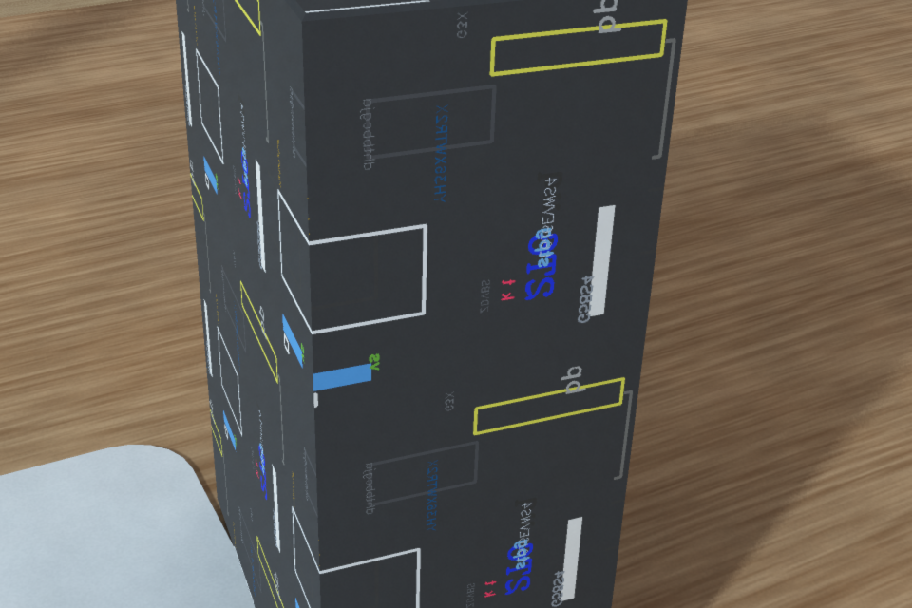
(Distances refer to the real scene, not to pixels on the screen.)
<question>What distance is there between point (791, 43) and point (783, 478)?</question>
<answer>~33.9cm</answer>
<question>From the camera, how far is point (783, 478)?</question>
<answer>~34.4cm</answer>
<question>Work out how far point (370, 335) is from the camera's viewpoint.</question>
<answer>~19.6cm</answer>
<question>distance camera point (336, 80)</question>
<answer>~17.3cm</answer>
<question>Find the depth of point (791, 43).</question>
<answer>~62.7cm</answer>
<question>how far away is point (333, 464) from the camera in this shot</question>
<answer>~20.6cm</answer>
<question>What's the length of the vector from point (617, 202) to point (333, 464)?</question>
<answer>~6.0cm</answer>
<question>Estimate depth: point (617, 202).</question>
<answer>~20.0cm</answer>
